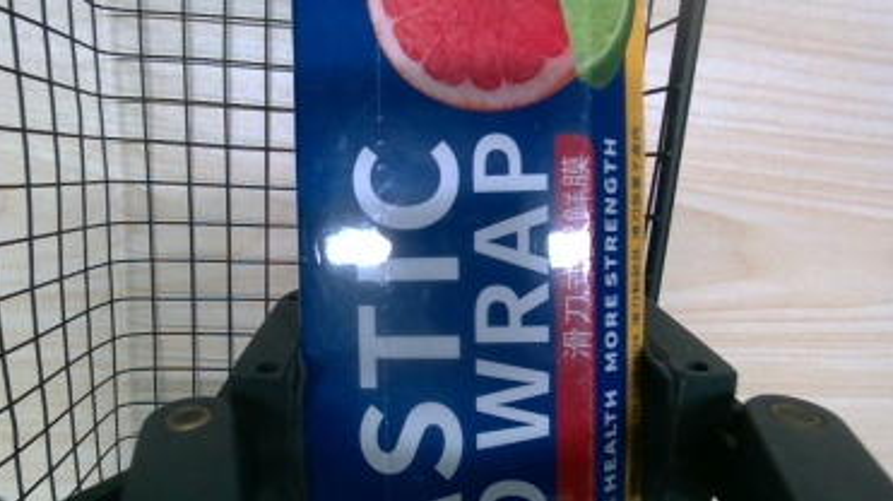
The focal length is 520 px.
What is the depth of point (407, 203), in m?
0.072
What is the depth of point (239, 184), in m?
0.175
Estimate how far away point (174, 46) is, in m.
0.163
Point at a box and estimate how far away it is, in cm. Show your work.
Position in the image: (470, 157)
Endpoints: (302, 289), (639, 289)
Span in pixels = 639 − 302 = 337 px
Physical span ≈ 4.7 cm
Distance = focal length × physical span / span in pixels = 520 × 4.7 / 337 = 7.3 cm
